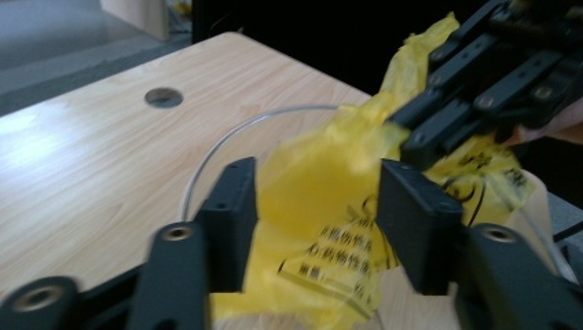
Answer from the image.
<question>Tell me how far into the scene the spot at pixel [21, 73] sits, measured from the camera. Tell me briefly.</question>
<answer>135.6 cm or so.</answer>
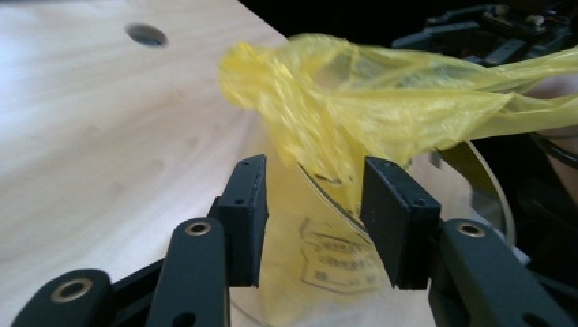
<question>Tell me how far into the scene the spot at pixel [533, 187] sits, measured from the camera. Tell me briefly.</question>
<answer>40.0 cm or so.</answer>
